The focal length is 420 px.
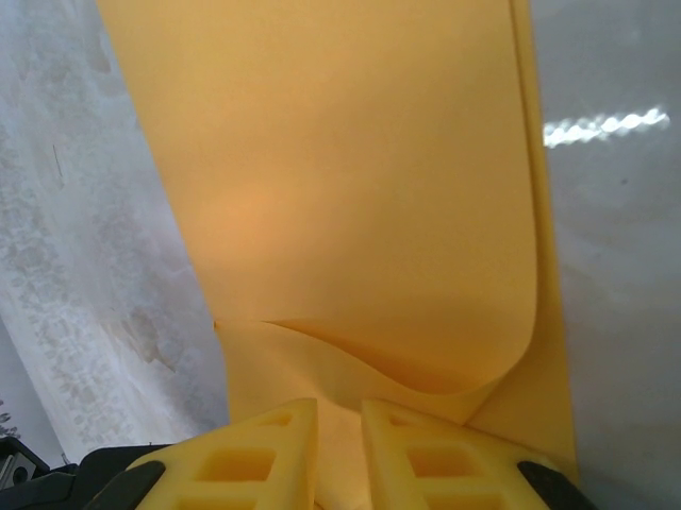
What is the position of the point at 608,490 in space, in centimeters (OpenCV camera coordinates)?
(4.0, 3.5, 6.2)

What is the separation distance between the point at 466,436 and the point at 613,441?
0.022 meters

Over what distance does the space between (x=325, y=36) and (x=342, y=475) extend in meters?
0.100

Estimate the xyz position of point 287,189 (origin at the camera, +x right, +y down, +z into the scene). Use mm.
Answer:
(-11, -15, 87)

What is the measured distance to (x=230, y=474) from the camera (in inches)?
2.81

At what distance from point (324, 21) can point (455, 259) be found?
4.4 centimetres

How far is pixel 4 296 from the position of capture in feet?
1.430

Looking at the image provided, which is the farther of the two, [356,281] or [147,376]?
[147,376]

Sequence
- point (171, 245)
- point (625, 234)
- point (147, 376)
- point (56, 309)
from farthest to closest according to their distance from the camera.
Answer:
point (56, 309)
point (147, 376)
point (171, 245)
point (625, 234)

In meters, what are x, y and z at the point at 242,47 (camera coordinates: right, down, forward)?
(-0.019, -0.042, 0.081)

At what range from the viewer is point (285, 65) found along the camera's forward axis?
2.98 inches

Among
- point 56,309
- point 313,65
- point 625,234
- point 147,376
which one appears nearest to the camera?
point 625,234

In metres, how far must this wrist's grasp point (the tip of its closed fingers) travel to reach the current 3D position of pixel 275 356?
0.025

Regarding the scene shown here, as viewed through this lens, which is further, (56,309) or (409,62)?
(56,309)

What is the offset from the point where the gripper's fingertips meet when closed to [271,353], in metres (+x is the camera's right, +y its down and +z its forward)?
(-0.018, -0.011, 0.015)

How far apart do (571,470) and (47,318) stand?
0.362 metres

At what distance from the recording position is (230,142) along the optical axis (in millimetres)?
94

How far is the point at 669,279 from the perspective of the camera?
0.048 m

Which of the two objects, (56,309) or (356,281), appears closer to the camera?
(356,281)

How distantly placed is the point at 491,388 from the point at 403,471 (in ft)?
0.067

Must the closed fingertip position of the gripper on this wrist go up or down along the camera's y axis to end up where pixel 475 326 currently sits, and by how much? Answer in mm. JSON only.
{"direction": "up", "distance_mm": 24}

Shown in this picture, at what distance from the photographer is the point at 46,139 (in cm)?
17.5

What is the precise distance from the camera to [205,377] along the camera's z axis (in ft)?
0.483

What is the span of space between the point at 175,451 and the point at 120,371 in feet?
0.596

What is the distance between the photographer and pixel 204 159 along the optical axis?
0.337 feet

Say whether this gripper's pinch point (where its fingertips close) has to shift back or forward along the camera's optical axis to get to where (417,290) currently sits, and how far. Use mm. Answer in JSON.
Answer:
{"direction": "back", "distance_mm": 20}

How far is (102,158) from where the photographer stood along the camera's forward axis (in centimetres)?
14.2
